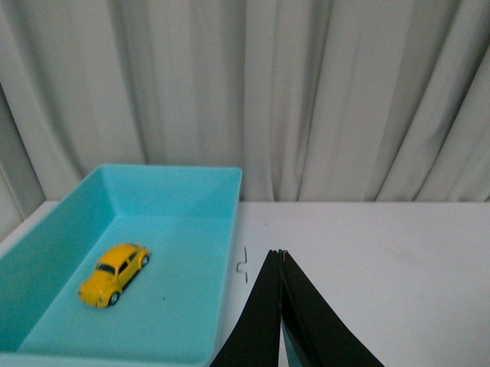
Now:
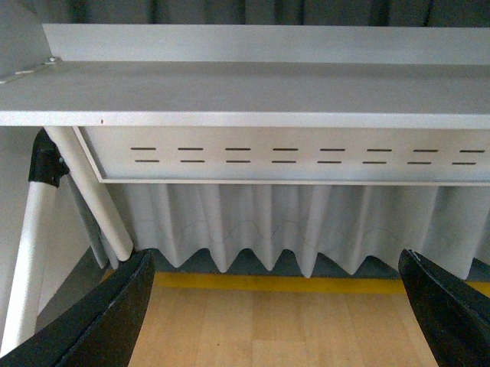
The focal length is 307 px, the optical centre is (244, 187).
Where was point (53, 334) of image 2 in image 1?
on the gripper
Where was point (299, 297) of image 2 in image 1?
hidden
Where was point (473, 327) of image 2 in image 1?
on the gripper
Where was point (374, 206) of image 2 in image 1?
hidden
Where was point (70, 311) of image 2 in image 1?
on the gripper
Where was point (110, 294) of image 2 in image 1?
on the gripper
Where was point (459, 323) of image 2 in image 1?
on the gripper
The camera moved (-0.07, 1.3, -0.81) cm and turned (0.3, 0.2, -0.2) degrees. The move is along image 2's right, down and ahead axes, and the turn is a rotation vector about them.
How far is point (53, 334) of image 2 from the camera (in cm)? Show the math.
Match in image 1: it moves with the camera, so can't triangulate
Depth by eye ≈ 6.5 cm
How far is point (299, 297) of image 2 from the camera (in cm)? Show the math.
Match in image 1: hidden, so can't triangulate
Depth by eye ≈ 78.5 cm
